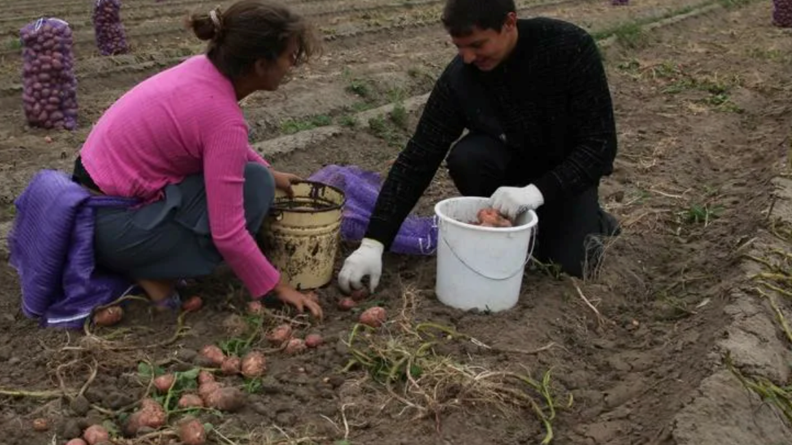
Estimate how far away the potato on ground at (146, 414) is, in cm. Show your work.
Edges: (126, 420), (167, 420)
True size ≈ 11.3 cm
Size in the image = 167 - 126 = 41 px
Focal length ≈ 850 px
Distance from the camera = focal length · true size / size in the image = 850 · 11.3 / 41 = 234.3 cm
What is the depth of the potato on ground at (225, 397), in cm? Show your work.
Edges: (205, 397), (246, 400)
True size ≈ 11.9 cm
Size in the image = √((246 - 205)² + (400 - 397)²) = 41 px
Distance from the camera = focal length · true size / size in the image = 850 · 11.9 / 41 = 246.7 cm
